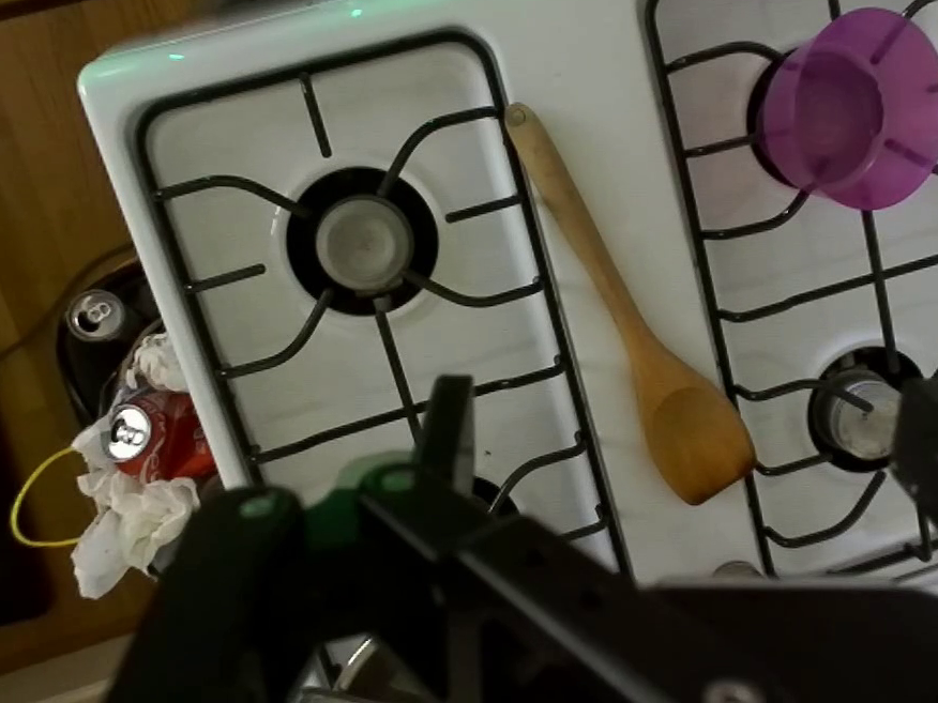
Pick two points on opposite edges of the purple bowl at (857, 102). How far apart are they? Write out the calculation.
Real size ~ 12.2 cm
Edges: (828, 197), (890, 12)
Size in pixels = sqrt((890 - 828)**2 + (197 - 12)**2) = 195 px
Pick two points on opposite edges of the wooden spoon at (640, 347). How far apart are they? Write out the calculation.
Real size ~ 29.9 cm
Edges: (505, 121), (725, 487)
Size in pixels = sqrt((725 - 505)**2 + (487 - 121)**2) = 427 px
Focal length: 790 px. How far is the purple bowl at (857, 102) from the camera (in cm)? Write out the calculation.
Depth = focal length * real size / size in pixels = 790 * 12.2 / 195 = 49.4 cm
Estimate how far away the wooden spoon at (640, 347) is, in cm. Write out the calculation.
Depth = focal length * real size / size in pixels = 790 * 29.9 / 427 = 55.3 cm
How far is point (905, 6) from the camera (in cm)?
54.4
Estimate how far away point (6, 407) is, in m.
1.375
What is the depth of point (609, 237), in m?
0.535
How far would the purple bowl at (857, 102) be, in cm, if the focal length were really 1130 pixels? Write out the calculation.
Depth = focal length * real size / size in pixels = 1130 * 12.2 / 195 = 70.7 cm
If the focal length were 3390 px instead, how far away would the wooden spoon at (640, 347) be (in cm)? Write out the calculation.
Depth = focal length * real size / size in pixels = 3390 * 29.9 / 427 = 237.4 cm
